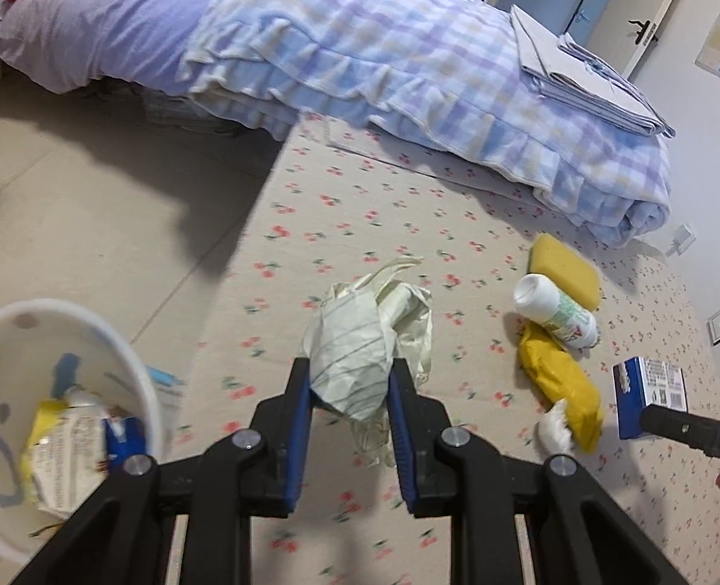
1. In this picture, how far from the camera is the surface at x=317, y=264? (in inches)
Roughly 10.7 in.
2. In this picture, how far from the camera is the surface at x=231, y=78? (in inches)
Roughly 15.0 in.
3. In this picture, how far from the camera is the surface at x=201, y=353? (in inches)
Roughly 8.0 in.
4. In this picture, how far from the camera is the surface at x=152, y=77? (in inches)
Roughly 19.2 in.
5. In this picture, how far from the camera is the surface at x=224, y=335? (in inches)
Roughly 8.5 in.
